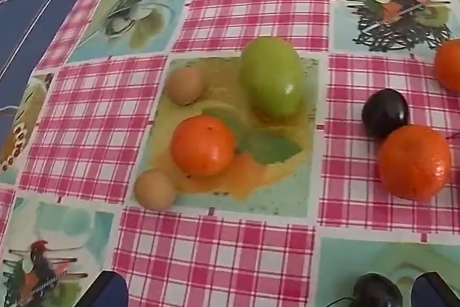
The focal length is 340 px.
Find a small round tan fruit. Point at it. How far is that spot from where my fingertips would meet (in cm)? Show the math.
Where the fingertips would meet: pixel (267, 266), depth ~ 13.1 cm
Small round tan fruit: pixel (155, 191), depth ~ 18.5 cm
Ahead = object depth - fingertip depth = 18.5 - 13.1 = 5.4 cm
Right of the fingertips ~ -6.4 cm
Down from the fingertips ~ -2.7 cm
Distance = sqrt(ahead**2 + right**2 + down**2) = sqrt(5.4**2 + (-6.4)**2 + (-2.7)**2) = 8.8 cm
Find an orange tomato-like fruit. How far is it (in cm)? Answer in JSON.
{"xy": [416, 154], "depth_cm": 15.5}
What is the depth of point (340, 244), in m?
0.178
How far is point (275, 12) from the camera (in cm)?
24.9
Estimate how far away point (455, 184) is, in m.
0.180
